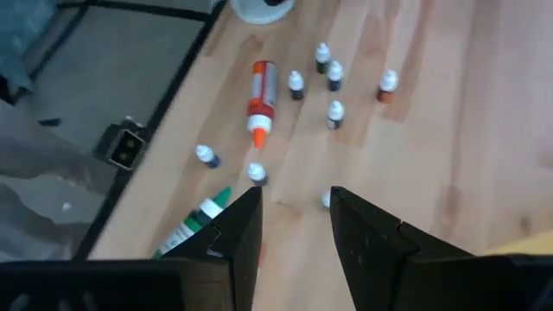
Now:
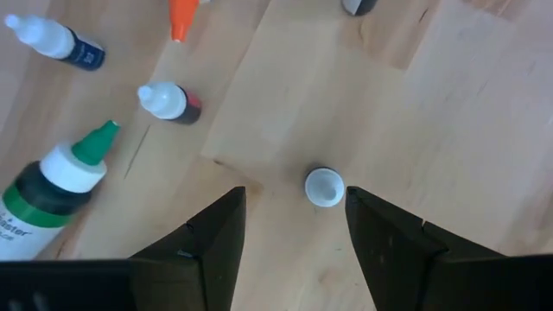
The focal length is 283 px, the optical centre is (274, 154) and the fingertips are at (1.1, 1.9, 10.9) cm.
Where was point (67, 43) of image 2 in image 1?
[211, 155]
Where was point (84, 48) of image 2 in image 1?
[215, 157]
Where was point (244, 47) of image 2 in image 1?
[286, 149]
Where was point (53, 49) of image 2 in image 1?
[206, 158]
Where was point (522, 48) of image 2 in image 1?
[412, 133]
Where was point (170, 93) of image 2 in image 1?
[260, 167]
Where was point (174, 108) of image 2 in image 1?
[260, 174]
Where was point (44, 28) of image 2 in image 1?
[207, 149]
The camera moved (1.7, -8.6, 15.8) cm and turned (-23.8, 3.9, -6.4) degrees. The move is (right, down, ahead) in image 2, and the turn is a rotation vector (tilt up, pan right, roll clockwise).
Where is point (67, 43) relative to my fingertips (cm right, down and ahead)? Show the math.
Match in image 1: (211, 155)
Lens distortion: small
Without the rotation = (211, 155) rotated by (23.8, -3.9, 6.4) degrees = (190, 20)
Parallax in x = 190 - 67 = 123 px
Pixels from centre = 190 - 274 = -84 px
Depth = (focal length · move right - pixels from centre · move ahead) / parallax = (283 · 1.7 - (-84) · 15.8) / 123 = (481.1 - (-1327.2)) / 123 = 1808.3 / 123 = 14.7 cm
Right of the camera ≈ -10.9 cm
Down from the camera ≈ -5.8 cm
Offset = (right, down, depth) - fingertips = (-10.9, -5.8, 14.7) - (1.1, 1.9, 10.9) = (-12.0, -7.7, 3.8) cm
If I closed now, would that point be between the fingertips? no
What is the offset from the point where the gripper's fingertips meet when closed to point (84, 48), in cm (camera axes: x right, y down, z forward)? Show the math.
Match in image 1: (215, 157)
Lens distortion: small
Without the rotation = (215, 157) rotated by (23.8, -3.9, 6.4) degrees = (195, 23)
Parallax in x = 195 - 84 = 111 px
Pixels from centre = 195 - 274 = -79 px
Depth = (focal length · move right - pixels from centre · move ahead) / parallax = (283 · 1.7 - (-79) · 15.8) / 111 = (481.1 - (-1248.2)) / 111 = 1729.3 / 111 = 15.6 cm
Right of the camera ≈ -10.7 cm
Down from the camera ≈ -5.9 cm
Offset = (right, down, depth) - fingertips = (-10.7, -5.9, 15.6) - (1.1, 1.9, 10.9) = (-11.8, -7.8, 4.7) cm
If I closed now, would that point be between the fingertips? no
